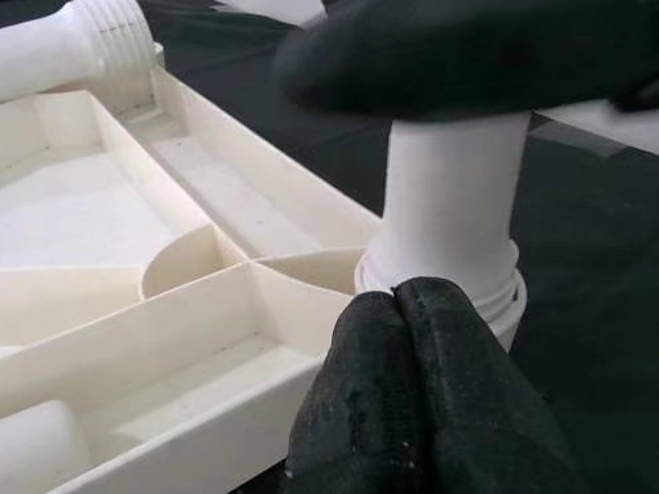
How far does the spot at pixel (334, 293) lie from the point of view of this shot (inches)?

6.8 in.

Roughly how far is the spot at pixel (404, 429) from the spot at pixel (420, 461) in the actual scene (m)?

0.004 m.

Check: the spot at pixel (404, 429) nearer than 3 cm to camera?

No.

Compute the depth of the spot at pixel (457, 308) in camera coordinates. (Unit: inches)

3.0 in.

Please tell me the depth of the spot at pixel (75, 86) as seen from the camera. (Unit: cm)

35.9 cm.

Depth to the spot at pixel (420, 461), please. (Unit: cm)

5.7 cm.

